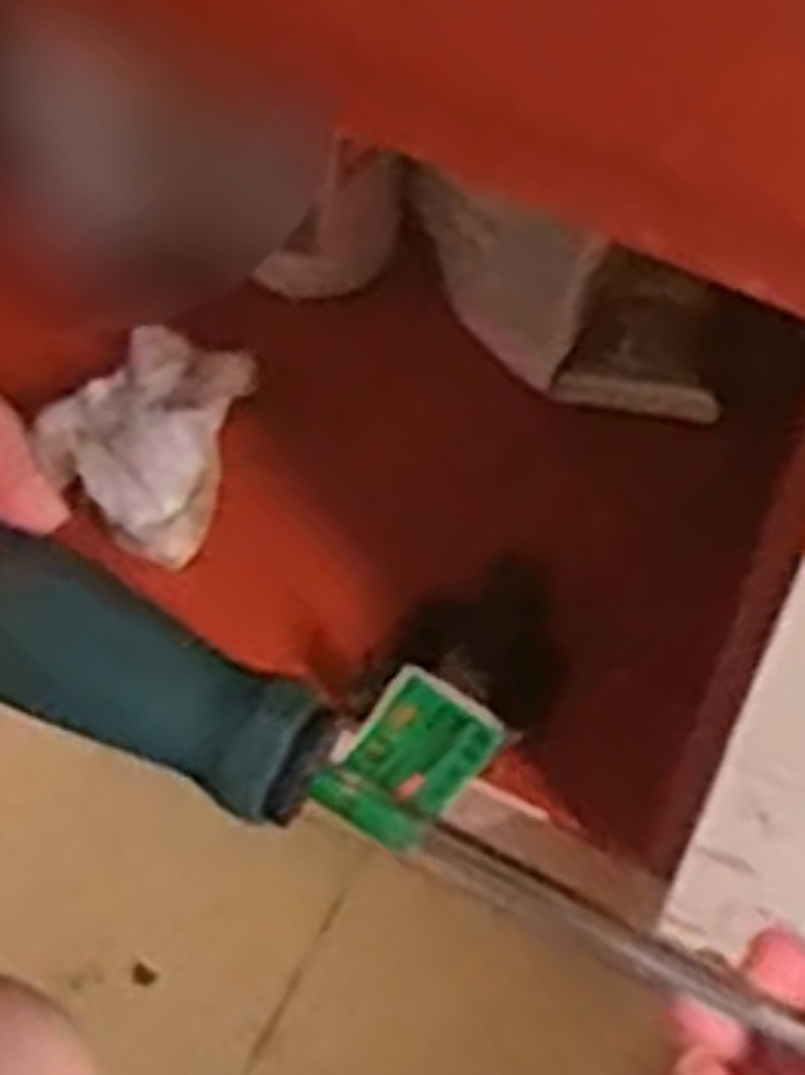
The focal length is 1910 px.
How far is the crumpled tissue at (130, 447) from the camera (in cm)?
62.9
